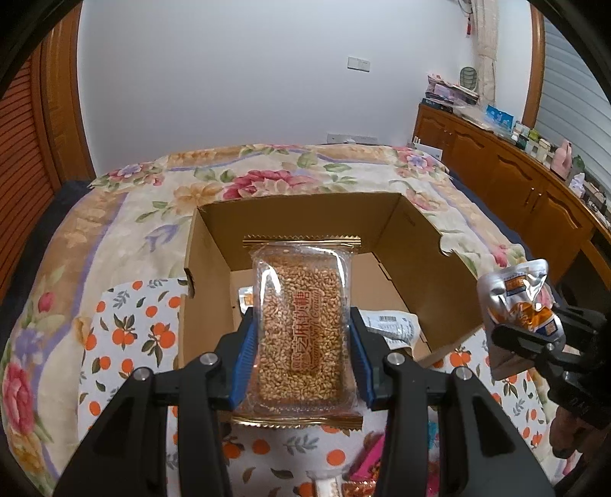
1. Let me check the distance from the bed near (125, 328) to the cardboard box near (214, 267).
~17.5 centimeters
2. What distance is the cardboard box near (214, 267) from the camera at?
~28.6 centimeters
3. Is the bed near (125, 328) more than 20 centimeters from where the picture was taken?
Yes
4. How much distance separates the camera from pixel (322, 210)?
~32.7 centimeters
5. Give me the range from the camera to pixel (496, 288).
~12.6 centimeters
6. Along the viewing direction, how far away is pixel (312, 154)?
~77.3 centimeters
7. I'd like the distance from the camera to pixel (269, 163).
~72.0 centimeters
